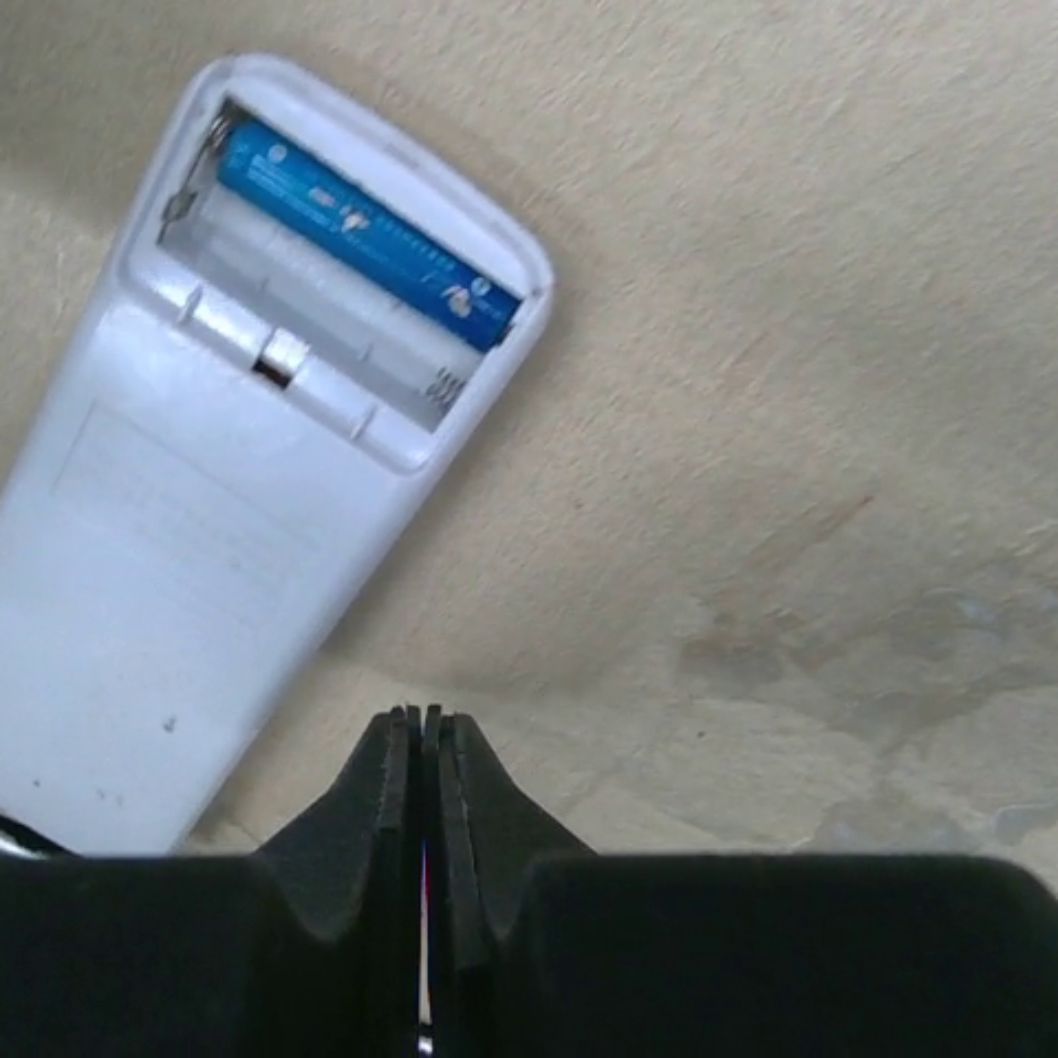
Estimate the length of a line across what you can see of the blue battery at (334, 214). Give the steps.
True span ≈ 4.2 cm
Edge pixels: (227, 143), (506, 329)
Span in pixels = √((506 - 227)² + (329 - 143)²) = 335 px
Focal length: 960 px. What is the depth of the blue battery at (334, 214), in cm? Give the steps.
Depth = focal length · true span / span in pixels = 960 · 4.2 / 335 = 12.0 cm
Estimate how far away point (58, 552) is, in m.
0.15
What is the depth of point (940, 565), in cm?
14.1
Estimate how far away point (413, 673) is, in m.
0.17
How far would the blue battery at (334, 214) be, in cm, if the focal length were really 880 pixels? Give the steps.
Depth = focal length · true span / span in pixels = 880 · 4.2 / 335 = 11.0 cm
